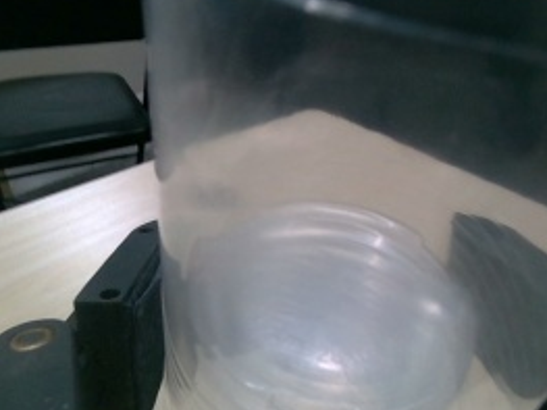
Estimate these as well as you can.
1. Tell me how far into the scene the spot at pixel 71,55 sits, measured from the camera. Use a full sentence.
Looking through the camera, the spot at pixel 71,55 is about 132.3cm away.
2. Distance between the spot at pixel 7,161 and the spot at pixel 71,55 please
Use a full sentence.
distance from the spot at pixel 7,161 to the spot at pixel 71,55 is roughly 52.5cm
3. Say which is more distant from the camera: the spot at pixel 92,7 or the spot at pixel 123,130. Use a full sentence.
Checking the spot at pixel 92,7 against the spot at pixel 123,130, the farther from the camera turns out to be the spot at pixel 123,130.
